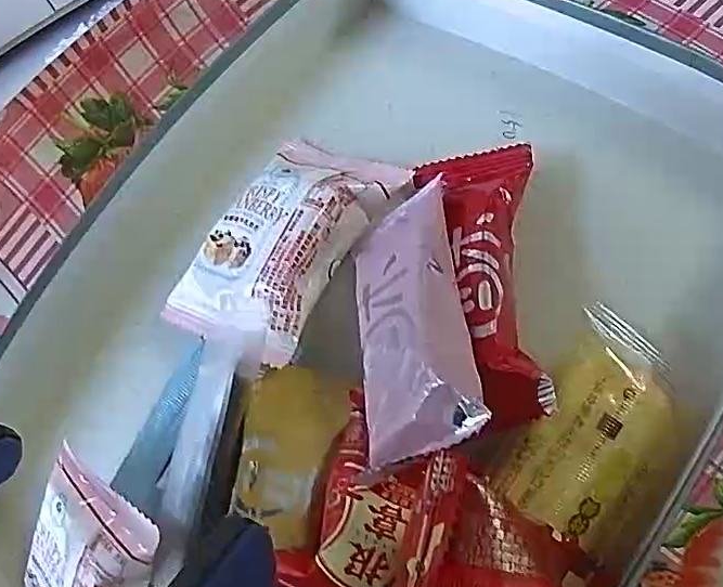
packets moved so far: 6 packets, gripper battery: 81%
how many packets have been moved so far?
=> 6 packets
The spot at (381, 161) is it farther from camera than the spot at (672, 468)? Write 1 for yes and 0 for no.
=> 1
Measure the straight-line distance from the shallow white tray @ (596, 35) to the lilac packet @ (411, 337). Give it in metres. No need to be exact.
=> Looks like 0.13 metres.
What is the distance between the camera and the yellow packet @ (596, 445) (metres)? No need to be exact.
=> It's 0.16 metres away.
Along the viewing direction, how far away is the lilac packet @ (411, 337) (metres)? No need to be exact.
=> About 0.16 metres.
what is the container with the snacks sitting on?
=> a patterned tablecloth
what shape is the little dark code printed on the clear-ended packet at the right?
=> a square
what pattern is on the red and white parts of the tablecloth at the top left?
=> plaid
